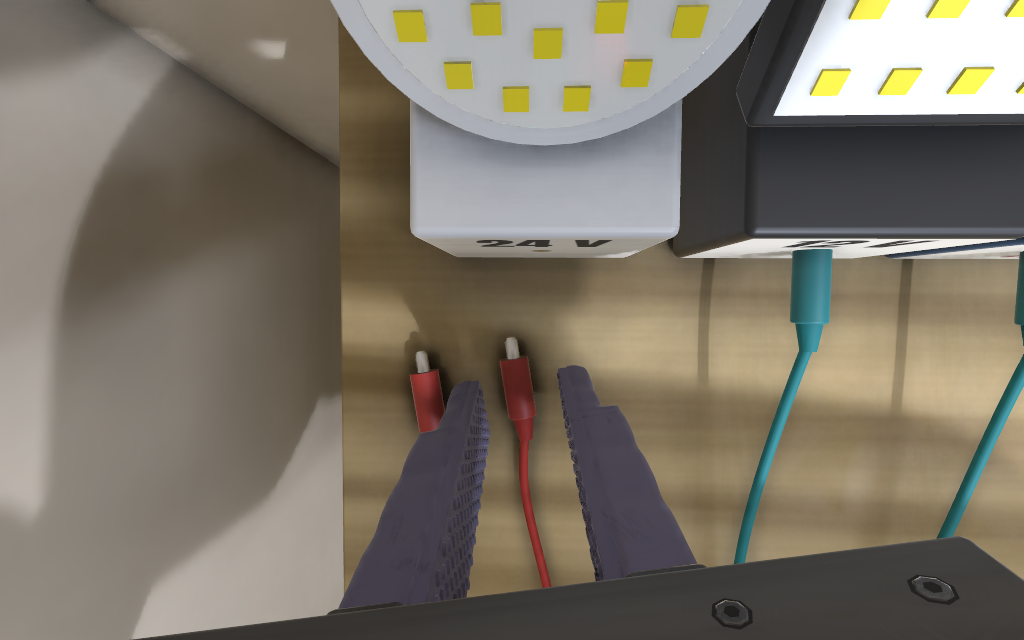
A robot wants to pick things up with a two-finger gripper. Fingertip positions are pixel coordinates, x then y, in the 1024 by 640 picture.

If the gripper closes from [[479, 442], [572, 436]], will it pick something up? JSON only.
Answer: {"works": true}

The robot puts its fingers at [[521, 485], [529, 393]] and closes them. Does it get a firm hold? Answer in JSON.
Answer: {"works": false, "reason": "too_narrow"}

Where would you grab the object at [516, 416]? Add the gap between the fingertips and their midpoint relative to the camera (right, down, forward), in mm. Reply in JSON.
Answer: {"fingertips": [[467, 427], [570, 440]], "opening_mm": 46, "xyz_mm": [3, 50, 226]}

